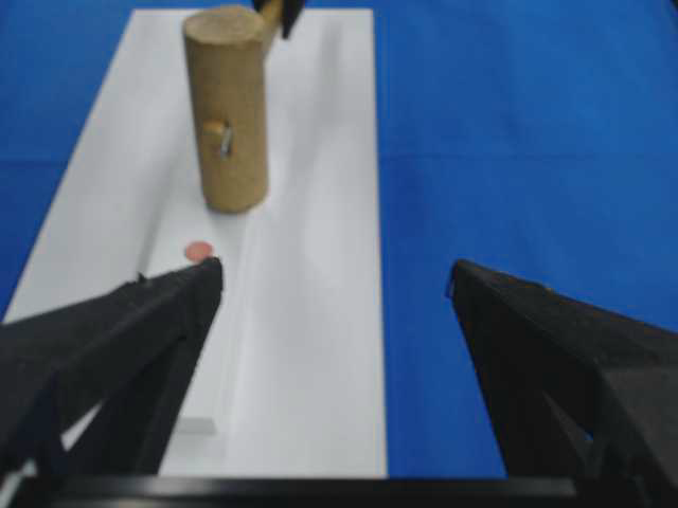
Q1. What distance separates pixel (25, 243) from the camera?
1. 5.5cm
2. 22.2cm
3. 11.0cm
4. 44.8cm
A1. 4.

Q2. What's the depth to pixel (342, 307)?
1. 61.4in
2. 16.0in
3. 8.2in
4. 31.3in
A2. 2.

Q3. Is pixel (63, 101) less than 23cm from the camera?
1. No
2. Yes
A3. 1.

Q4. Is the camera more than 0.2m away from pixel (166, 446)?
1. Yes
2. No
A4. 2.

